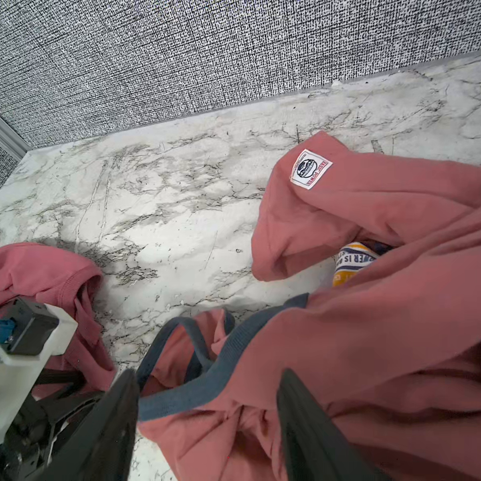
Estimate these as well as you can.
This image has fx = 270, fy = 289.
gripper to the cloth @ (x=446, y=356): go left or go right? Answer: Right.
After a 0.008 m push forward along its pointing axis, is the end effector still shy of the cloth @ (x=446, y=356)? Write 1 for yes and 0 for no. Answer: 1
